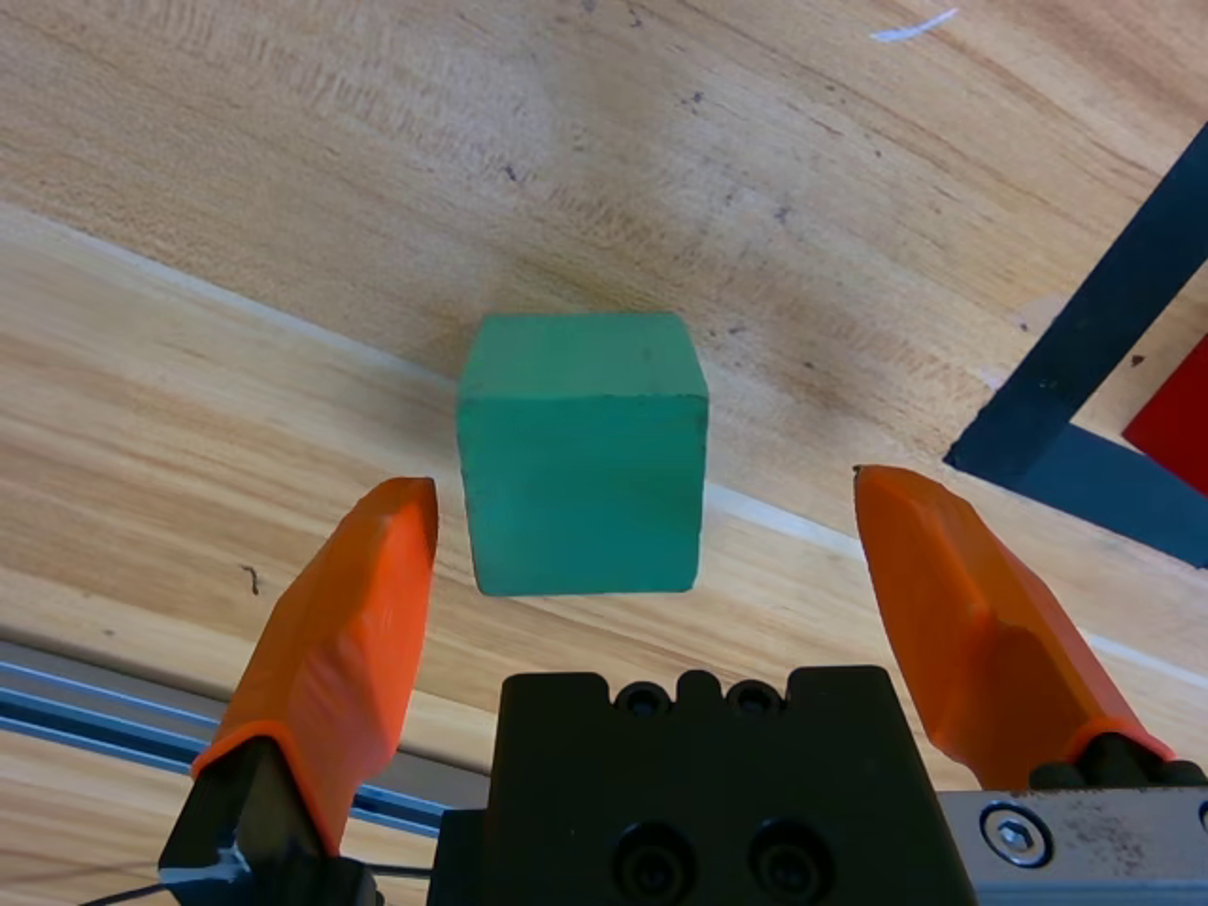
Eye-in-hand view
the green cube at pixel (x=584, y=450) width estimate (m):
0.040
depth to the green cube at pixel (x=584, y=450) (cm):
12.1
